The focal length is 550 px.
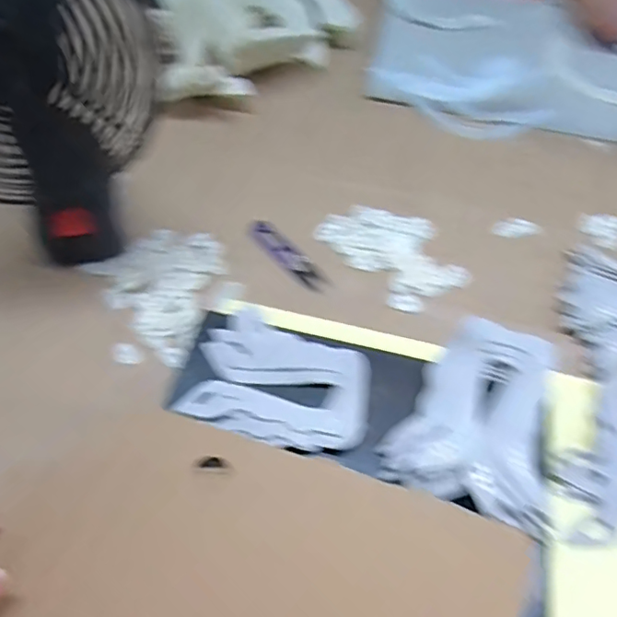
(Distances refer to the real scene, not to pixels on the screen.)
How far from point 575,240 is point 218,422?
1.327 ft

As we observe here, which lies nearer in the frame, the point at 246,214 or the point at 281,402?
the point at 281,402

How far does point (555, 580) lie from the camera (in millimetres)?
394

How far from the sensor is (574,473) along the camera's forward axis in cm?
42.4

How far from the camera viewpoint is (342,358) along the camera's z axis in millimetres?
449

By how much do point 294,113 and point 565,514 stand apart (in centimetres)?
49.5

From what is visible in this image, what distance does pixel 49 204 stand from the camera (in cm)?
47.4

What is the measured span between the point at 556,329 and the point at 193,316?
12.92 inches

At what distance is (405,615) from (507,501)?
103mm

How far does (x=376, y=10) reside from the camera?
773 mm

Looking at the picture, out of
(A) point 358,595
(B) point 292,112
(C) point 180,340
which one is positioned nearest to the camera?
(A) point 358,595

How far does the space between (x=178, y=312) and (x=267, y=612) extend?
25.9 centimetres

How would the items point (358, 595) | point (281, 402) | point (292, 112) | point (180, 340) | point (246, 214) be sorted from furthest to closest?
1. point (292, 112)
2. point (246, 214)
3. point (180, 340)
4. point (281, 402)
5. point (358, 595)

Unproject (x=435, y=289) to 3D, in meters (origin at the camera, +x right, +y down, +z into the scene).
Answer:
(0.121, -0.018, 0.524)

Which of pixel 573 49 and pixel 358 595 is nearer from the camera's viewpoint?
pixel 358 595

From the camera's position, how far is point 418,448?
0.399 meters

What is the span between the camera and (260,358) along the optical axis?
45.3cm

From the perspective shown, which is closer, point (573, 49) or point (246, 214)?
point (246, 214)

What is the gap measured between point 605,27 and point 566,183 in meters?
0.309

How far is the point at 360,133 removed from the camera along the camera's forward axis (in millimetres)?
643

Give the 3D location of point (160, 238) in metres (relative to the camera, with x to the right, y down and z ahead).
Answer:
(-0.147, -0.069, 0.548)

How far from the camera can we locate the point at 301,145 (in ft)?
2.022

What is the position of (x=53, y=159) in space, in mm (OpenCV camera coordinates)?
(-205, -119, 442)
